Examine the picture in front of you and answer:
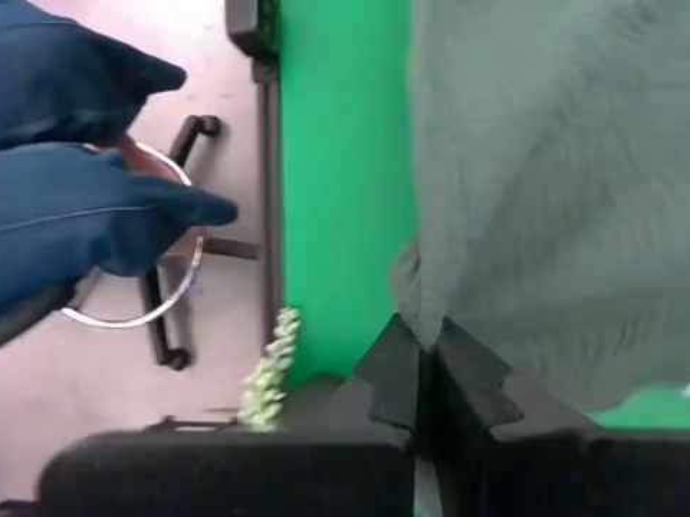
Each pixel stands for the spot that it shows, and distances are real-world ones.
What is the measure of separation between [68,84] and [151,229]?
9.51 inches

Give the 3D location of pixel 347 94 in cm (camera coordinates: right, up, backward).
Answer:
(0.2, 14.2, -40.5)

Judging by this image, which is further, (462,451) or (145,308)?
(145,308)

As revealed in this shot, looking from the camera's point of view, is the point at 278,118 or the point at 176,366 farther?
the point at 176,366

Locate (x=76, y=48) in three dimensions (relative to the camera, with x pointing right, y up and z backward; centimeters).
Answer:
(-38.4, 30.3, -69.4)

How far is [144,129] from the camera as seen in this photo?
1369 mm

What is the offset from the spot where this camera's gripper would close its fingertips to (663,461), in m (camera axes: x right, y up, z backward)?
(0.007, 0.003, 0.074)

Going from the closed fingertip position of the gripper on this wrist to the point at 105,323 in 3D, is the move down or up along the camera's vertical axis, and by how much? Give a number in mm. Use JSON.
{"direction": "down", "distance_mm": 150}

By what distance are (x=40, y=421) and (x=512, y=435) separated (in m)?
1.745

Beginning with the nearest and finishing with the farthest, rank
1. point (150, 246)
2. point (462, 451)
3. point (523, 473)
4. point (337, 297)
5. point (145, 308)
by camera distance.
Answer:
point (523, 473), point (462, 451), point (337, 297), point (150, 246), point (145, 308)

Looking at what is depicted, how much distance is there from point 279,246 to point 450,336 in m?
0.342

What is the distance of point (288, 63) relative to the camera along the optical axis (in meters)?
0.417

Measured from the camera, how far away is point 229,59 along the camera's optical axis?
132.1 centimetres

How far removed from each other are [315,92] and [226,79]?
1.025m

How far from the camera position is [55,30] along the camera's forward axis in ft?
2.220

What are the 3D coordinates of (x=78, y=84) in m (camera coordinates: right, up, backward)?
(-0.385, 0.253, -0.699)

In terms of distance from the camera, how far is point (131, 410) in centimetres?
138.4

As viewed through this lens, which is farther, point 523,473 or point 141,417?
point 141,417

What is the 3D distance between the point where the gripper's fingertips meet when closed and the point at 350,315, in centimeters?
30.0

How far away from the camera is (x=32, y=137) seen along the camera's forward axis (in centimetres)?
65.2

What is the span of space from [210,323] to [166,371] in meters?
0.195

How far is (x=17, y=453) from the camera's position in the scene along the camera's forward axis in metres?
1.472

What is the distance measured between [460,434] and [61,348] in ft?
5.351

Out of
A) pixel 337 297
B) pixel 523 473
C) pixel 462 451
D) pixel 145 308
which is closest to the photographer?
pixel 523 473

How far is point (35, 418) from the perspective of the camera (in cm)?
146.0

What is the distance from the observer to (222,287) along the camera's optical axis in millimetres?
1319

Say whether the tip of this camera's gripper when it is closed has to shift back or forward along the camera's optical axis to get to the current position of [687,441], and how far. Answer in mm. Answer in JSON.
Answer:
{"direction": "back", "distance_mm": 74}
